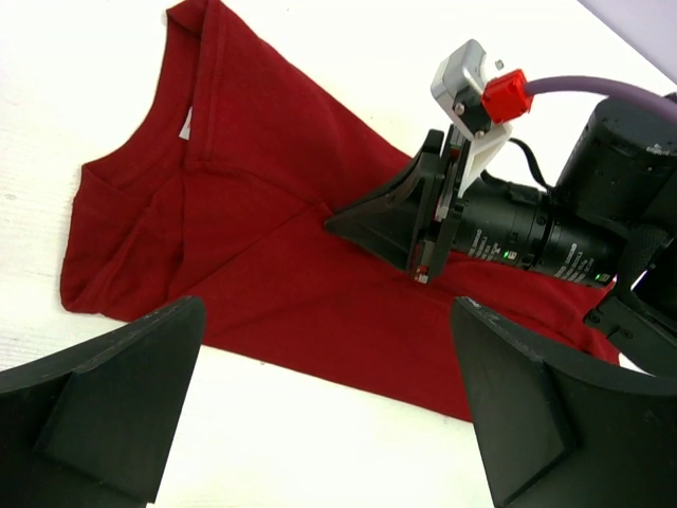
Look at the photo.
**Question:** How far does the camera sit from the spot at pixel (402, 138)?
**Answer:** about 0.420 m

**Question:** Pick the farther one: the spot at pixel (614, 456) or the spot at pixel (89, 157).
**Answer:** the spot at pixel (89, 157)

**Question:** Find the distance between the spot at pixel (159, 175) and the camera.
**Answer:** about 0.303 m

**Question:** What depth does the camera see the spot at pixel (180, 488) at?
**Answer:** about 0.301 m

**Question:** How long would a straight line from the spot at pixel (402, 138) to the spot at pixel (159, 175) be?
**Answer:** about 0.237 m

